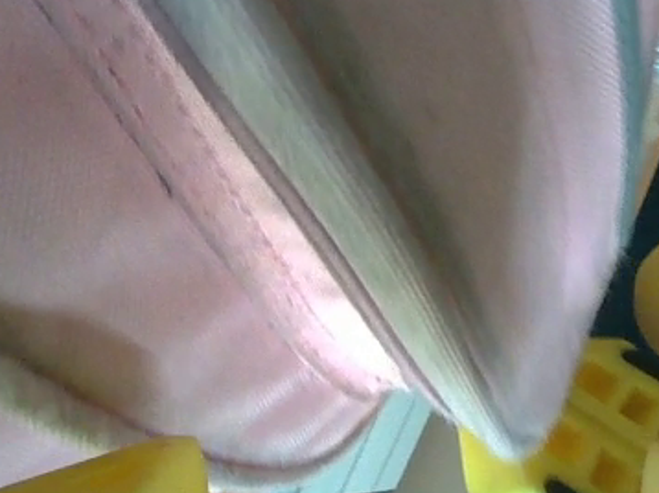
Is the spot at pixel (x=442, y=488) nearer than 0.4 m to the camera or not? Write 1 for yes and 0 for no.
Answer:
0
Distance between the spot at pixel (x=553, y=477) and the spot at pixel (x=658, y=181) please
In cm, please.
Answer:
Estimated: 72.8 cm.
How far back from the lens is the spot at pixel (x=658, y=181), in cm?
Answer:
80.3 cm, roughly.
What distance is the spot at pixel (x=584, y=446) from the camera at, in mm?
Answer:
Maybe 170 mm.
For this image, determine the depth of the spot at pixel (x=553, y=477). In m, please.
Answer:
About 0.166 m from the camera.
